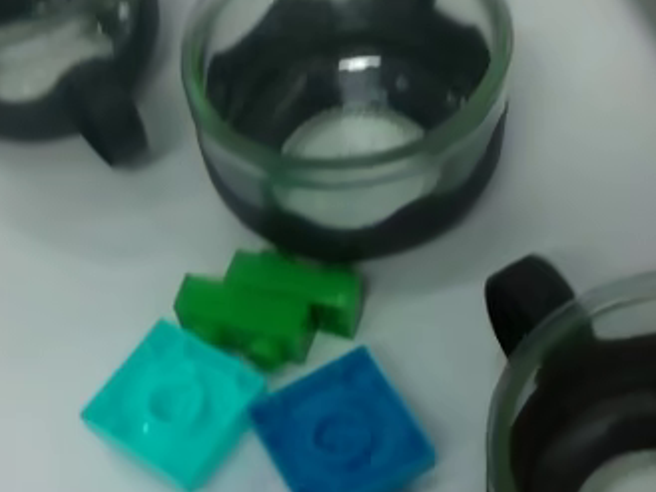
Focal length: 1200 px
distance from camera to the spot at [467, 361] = 27.7 centimetres
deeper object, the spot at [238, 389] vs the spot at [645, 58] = the spot at [645, 58]
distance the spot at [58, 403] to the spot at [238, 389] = 4.6 centimetres
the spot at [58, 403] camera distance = 28.1 centimetres
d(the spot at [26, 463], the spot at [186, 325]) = 4.9 centimetres
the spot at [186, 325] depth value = 28.3 centimetres
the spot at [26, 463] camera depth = 27.3 centimetres
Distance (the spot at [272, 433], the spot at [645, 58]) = 13.8 centimetres
